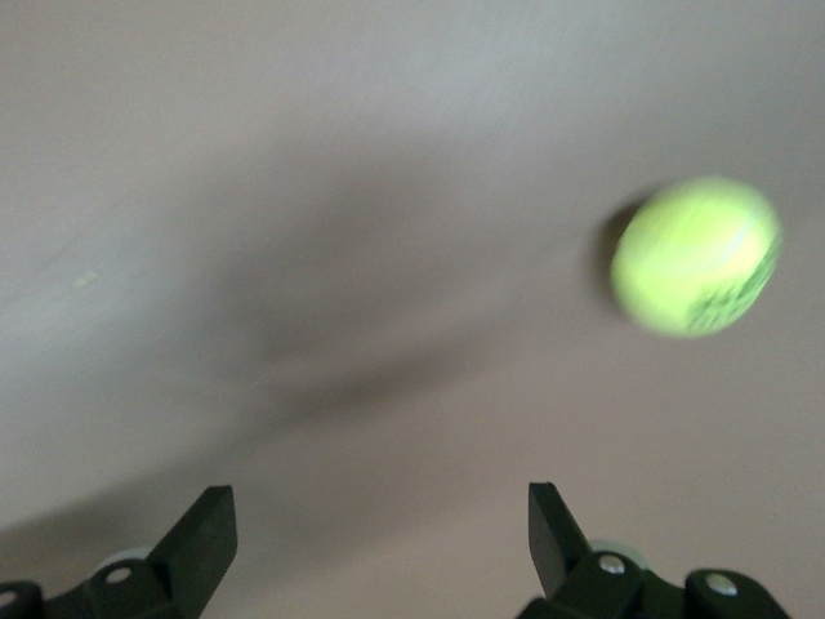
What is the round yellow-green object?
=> It is a tennis ball.
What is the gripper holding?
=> Nothing
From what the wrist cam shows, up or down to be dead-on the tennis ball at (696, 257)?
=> I'd say up.
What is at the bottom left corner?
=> A black gripper finger
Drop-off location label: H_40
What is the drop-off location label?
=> H_40
